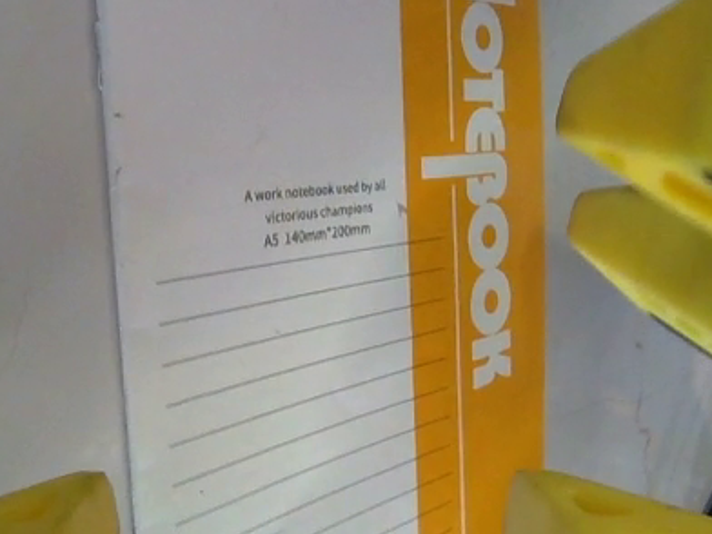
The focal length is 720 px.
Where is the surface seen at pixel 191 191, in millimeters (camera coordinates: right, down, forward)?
(-32, -15, 136)

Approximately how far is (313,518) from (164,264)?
72 millimetres

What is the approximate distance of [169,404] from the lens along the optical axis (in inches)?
5.39

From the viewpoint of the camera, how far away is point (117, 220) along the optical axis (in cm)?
12.6

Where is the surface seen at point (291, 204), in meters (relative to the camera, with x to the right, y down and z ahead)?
(-0.014, -0.014, 0.154)

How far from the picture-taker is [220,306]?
143mm

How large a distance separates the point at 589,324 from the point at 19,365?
0.190 m

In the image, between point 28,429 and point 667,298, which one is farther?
point 667,298

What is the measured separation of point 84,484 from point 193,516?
6.3 cm

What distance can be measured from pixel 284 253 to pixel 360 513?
0.069 metres

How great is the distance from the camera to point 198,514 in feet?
0.472

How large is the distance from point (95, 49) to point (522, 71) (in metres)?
0.131

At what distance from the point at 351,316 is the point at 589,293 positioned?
0.112 m

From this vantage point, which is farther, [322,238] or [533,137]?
[533,137]

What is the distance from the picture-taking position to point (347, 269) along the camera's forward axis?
16.8 centimetres

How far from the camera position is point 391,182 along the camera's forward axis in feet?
0.575

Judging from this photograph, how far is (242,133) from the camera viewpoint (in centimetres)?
14.4

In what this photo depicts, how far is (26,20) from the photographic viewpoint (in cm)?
11.1

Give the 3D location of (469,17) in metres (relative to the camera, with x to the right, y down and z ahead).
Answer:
(0.030, -0.067, 0.192)

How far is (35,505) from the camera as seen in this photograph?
8.0cm

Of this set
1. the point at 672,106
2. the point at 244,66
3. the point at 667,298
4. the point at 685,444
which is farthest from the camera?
the point at 685,444

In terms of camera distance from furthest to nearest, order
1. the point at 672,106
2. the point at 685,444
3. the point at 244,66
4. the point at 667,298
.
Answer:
the point at 685,444
the point at 667,298
the point at 244,66
the point at 672,106
